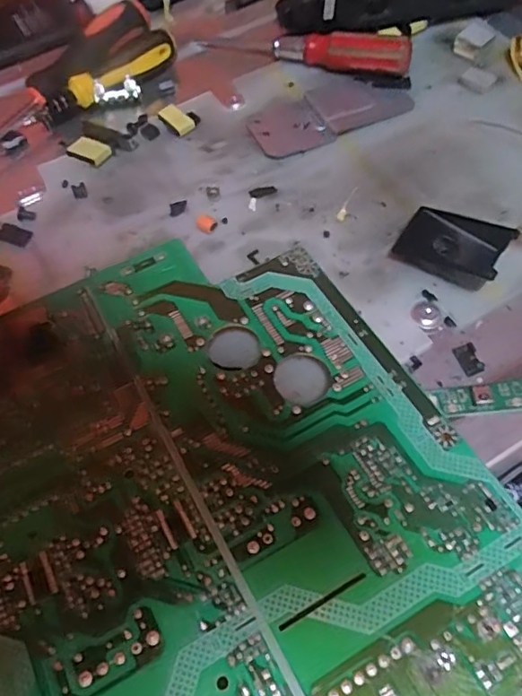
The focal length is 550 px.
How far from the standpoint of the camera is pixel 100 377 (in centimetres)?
24.0

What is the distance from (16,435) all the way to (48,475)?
25mm

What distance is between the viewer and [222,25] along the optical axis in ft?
1.172

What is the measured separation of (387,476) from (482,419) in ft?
0.169

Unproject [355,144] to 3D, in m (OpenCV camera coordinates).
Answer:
(0.053, -0.115, 0.312)

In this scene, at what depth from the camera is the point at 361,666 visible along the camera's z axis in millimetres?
179

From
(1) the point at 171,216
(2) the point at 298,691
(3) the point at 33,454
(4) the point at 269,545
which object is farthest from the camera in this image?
(1) the point at 171,216

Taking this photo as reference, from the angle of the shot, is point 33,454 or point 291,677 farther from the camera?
point 33,454

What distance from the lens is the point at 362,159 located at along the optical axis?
308mm

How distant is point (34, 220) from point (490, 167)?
250mm

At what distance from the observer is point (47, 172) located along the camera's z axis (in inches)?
12.61

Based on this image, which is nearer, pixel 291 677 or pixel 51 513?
pixel 291 677

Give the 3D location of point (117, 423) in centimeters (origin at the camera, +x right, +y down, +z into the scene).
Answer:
(-5.9, 3.1, 22.8)

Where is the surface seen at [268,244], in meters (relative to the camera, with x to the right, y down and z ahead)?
(0.004, -0.054, 0.288)

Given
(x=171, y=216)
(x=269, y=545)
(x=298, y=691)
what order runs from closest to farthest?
(x=298, y=691) → (x=269, y=545) → (x=171, y=216)

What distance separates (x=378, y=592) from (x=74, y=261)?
218 mm

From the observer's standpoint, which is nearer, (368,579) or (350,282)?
(368,579)

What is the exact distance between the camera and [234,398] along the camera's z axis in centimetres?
23.0

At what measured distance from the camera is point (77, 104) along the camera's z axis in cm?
32.9

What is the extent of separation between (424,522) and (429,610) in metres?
0.029

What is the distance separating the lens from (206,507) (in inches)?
8.22

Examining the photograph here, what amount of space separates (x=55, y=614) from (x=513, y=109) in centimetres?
33.8

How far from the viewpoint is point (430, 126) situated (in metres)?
0.317
